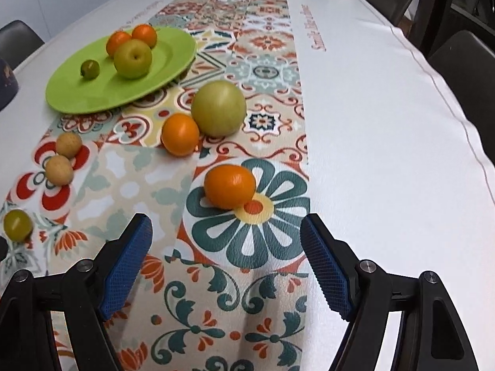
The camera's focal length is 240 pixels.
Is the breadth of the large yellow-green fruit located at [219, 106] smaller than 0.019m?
nope
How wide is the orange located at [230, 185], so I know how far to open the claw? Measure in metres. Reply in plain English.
About 0.035m, judging by the image.
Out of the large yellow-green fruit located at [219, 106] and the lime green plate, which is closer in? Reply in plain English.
The large yellow-green fruit is closest.
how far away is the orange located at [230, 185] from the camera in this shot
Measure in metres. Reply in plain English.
Estimated at 0.159m.
